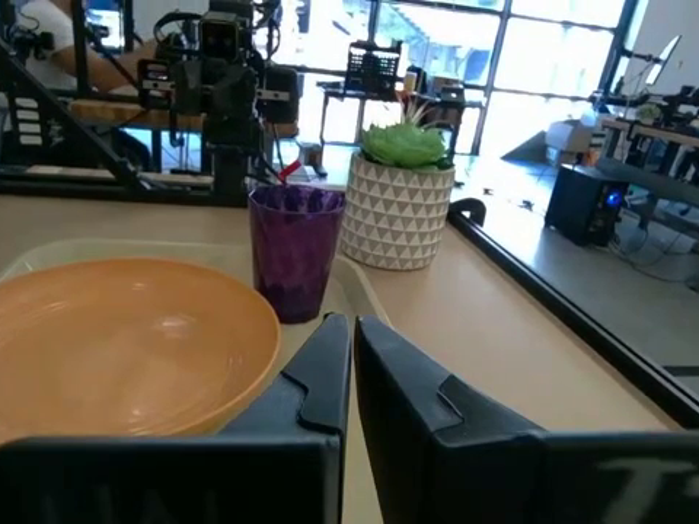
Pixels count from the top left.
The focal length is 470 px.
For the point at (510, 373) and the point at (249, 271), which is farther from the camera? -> the point at (249, 271)
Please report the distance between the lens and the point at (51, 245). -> 50.7 cm
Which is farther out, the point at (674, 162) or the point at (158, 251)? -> the point at (674, 162)
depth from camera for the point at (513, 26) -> 501.6 cm
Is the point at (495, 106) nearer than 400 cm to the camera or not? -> no
